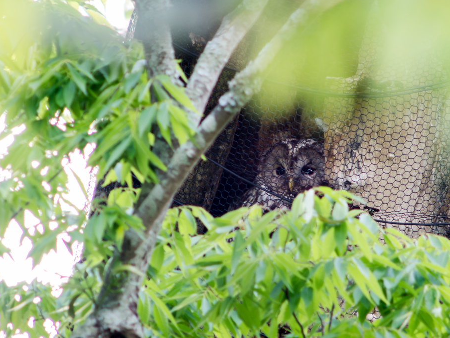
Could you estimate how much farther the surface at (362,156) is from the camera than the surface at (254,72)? Around 436 millimetres deeper.
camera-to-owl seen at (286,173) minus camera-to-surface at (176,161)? Roughly 410 millimetres.
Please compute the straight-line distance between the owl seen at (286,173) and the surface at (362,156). approx 149 millimetres
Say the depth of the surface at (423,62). It's 917 millimetres away.
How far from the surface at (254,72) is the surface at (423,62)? I'd say 526 millimetres.
